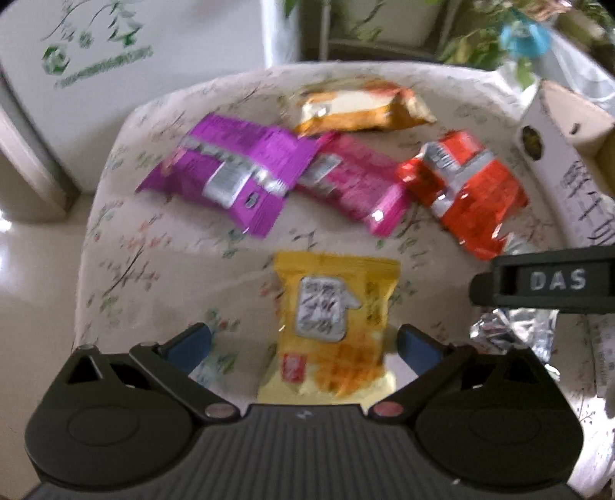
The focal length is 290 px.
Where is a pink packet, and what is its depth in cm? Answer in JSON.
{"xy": [355, 177], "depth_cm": 18.3}
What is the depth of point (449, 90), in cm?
28.8
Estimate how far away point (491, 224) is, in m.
0.155
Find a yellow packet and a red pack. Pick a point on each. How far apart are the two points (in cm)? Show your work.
Yellow packet: pixel (334, 311), depth ≈ 13.9 cm
Red pack: pixel (456, 176), depth ≈ 16.3 cm
Offset in the image plane ≈ 11.6 cm
Depth offset = 16.3 - 13.9 = 2.4 cm
Total distance = √(offset in the image plane² + depth offset²) = √(11.6² + 2.4²) = 11.8 cm
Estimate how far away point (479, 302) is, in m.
0.140
